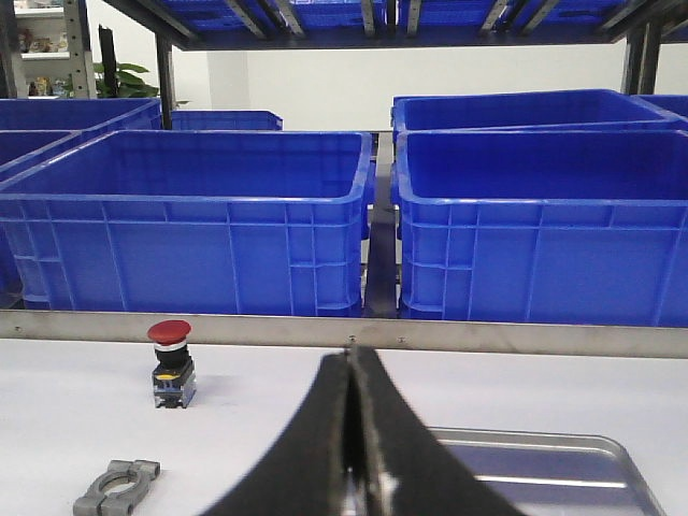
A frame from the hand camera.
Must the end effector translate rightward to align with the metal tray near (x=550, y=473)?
yep
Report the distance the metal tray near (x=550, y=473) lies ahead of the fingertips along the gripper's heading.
22.3 cm
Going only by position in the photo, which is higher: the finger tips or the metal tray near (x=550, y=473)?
the finger tips
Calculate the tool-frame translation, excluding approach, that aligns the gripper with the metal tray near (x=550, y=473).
right 15.5 cm, down 23.4 cm
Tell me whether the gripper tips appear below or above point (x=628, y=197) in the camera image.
below
